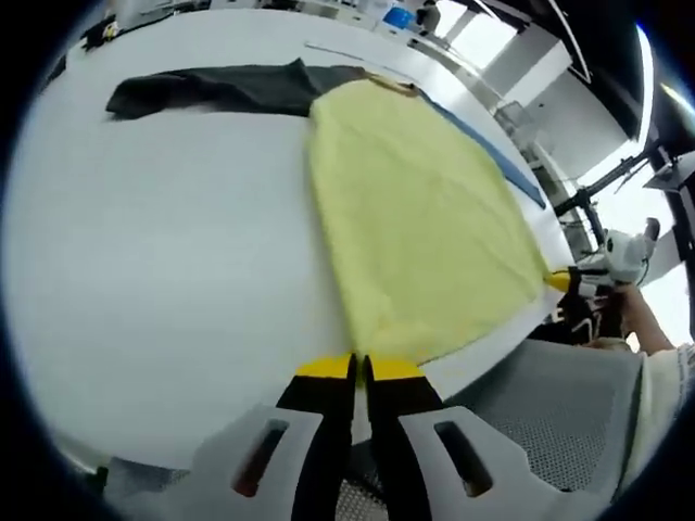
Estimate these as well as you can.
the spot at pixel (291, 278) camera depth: 0.138 m
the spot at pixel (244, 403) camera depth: 0.096 m
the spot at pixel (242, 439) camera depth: 0.045 m
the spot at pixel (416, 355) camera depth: 0.148 m
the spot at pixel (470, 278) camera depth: 0.203 m
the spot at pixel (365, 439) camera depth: 0.110 m
